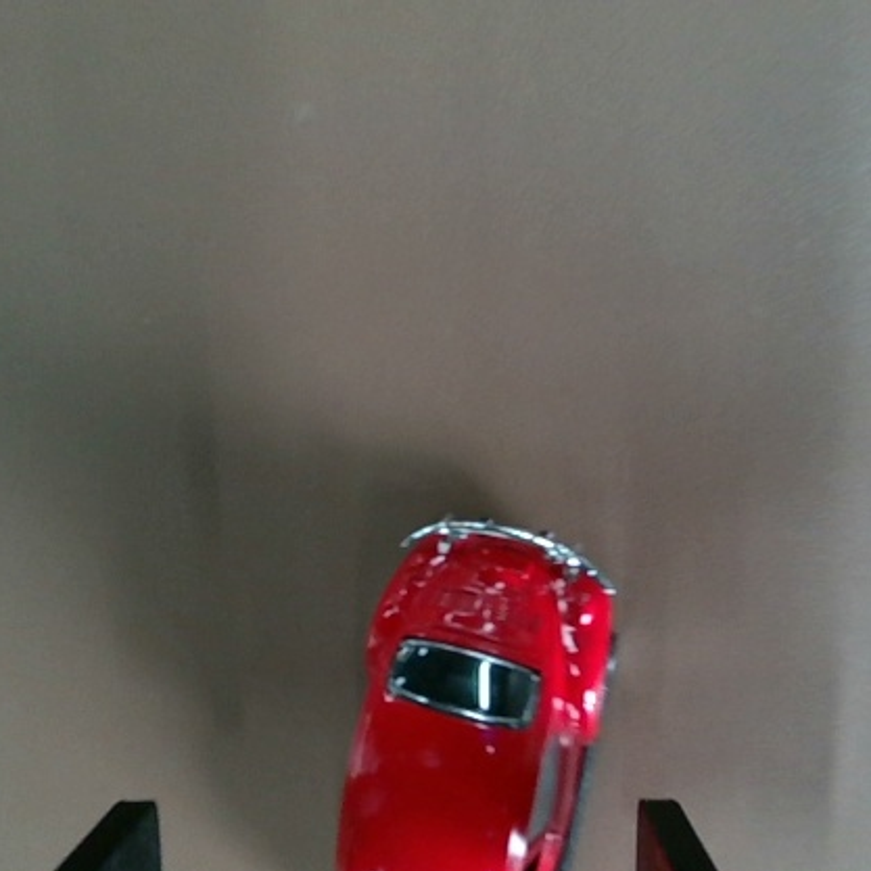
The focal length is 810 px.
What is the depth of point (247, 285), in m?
0.16
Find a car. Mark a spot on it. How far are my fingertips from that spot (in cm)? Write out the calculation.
Where the fingertips would meet: at (400, 816), depth ≈ 16.4 cm
Car: at (489, 646), depth ≈ 13.1 cm
Forward = object depth − fingertip depth = 13.1 − 16.4 = -3.3 cm
Right of the fingertips ≈ 1.7 cm
Down from the fingertips ≈ -4.0 cm
Distance = √(forward² + right² + down²) = √((-3.3)² + 1.7² + (-4.0)²) = 5.5 cm
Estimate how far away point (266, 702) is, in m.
0.18
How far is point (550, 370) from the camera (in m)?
0.15
